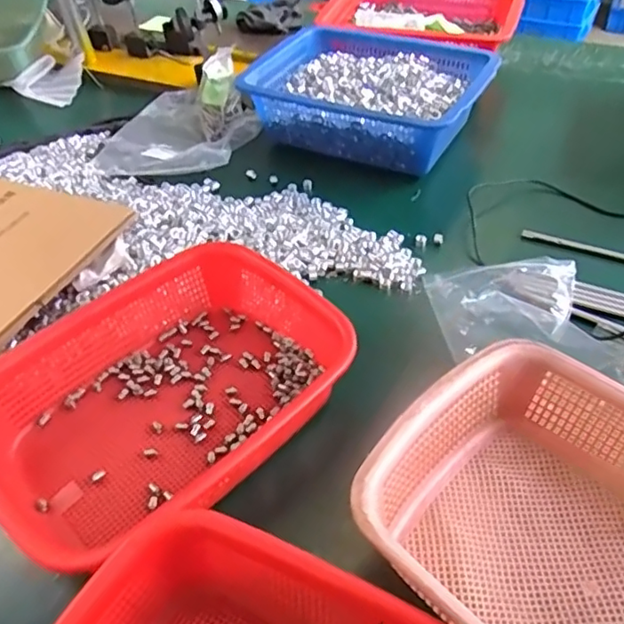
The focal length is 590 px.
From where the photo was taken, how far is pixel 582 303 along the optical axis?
56.5cm

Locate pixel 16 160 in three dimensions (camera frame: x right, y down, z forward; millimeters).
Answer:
(-415, -213, 830)

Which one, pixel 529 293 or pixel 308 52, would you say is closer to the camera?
pixel 529 293

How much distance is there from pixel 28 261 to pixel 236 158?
0.342m

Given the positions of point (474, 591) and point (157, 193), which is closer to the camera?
point (474, 591)

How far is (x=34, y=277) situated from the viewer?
577 mm

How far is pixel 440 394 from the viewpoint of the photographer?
0.424m

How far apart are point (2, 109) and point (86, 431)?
29.17 inches

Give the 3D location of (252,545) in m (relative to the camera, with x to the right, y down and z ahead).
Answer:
(-0.037, 0.145, 0.367)

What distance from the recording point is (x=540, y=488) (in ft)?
1.515

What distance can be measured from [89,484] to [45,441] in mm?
66

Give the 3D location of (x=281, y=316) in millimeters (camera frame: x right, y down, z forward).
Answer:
(-31, 4, 593)

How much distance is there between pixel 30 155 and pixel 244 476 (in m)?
0.613

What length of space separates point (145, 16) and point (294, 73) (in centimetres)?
48.0

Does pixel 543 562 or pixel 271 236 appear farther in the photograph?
pixel 271 236

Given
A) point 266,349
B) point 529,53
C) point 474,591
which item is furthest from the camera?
point 529,53

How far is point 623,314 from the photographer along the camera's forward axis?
54.5 cm

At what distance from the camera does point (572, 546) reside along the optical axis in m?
0.434

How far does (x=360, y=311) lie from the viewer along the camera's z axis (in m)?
0.622

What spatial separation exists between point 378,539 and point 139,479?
0.215 meters

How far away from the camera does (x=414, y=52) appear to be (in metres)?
0.861

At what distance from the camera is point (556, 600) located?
0.406 metres

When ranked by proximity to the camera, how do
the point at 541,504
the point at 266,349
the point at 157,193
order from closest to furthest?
the point at 541,504 < the point at 266,349 < the point at 157,193
